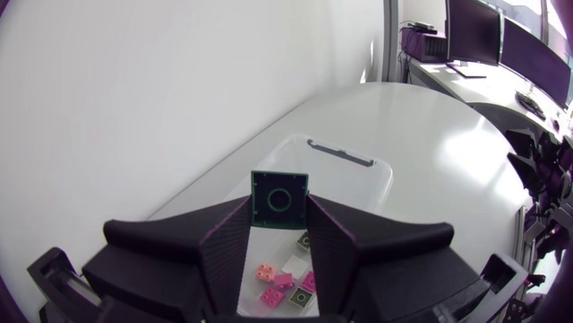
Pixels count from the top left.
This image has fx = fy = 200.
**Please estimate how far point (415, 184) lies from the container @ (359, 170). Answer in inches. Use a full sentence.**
The distance of point (415, 184) from the container @ (359, 170) is about 9.6 in.

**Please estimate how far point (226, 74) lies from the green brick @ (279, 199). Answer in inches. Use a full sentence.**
The distance of point (226, 74) from the green brick @ (279, 199) is about 19.4 in.

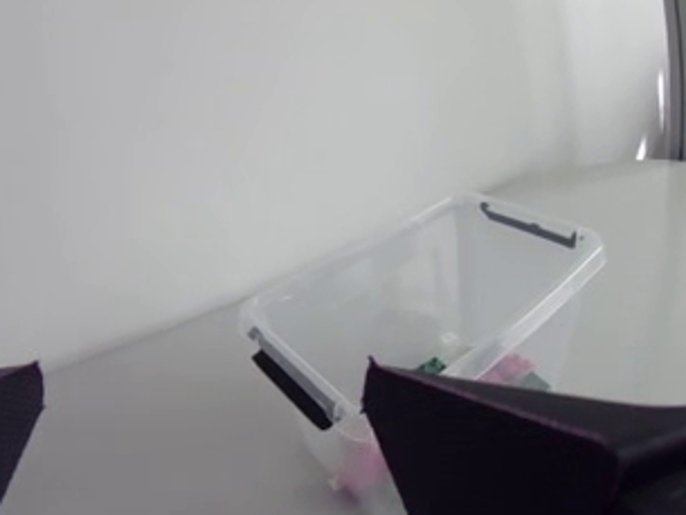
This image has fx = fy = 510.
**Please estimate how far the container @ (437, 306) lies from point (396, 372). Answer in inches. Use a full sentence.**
The distance of the container @ (437, 306) from point (396, 372) is about 19.4 in.

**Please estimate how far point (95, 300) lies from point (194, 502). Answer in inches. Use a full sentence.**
The distance of point (95, 300) from point (194, 502) is about 14.0 in.

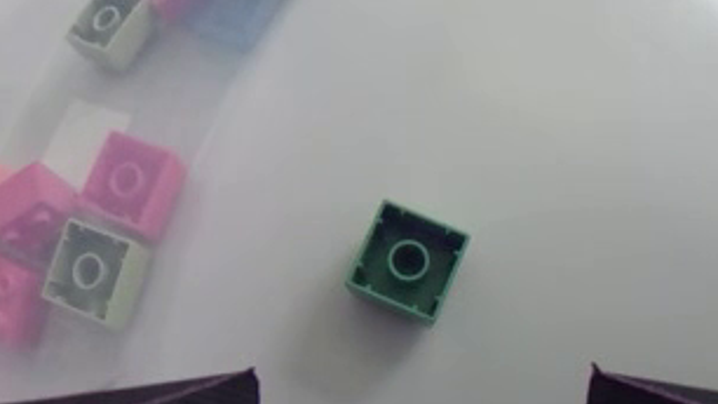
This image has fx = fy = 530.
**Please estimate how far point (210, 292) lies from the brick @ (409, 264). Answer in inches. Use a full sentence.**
The distance of point (210, 292) from the brick @ (409, 264) is about 3.0 in.

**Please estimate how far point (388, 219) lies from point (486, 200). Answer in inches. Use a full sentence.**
The distance of point (388, 219) from point (486, 200) is about 1.7 in.

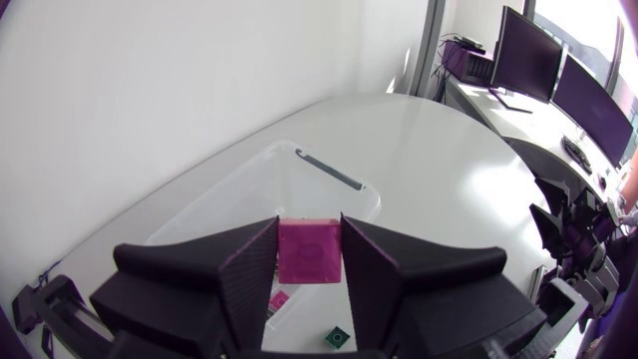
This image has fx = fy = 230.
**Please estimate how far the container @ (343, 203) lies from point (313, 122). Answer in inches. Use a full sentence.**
The distance of the container @ (343, 203) from point (313, 122) is about 16.2 in.

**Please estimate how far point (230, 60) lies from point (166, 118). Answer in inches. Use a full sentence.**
The distance of point (230, 60) from point (166, 118) is about 8.2 in.

